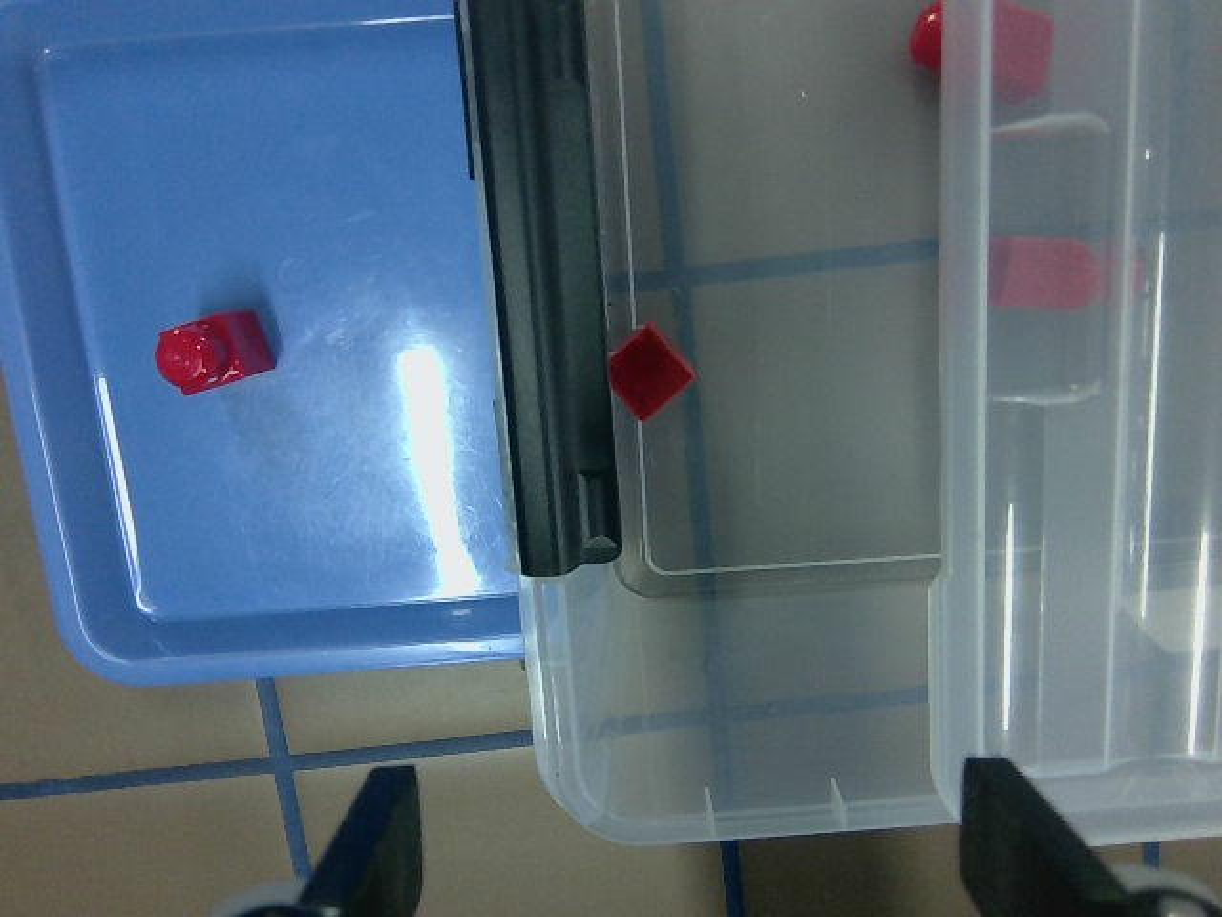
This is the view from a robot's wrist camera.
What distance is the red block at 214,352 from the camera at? 39.1 centimetres.
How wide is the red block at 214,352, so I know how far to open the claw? 3.0 centimetres.
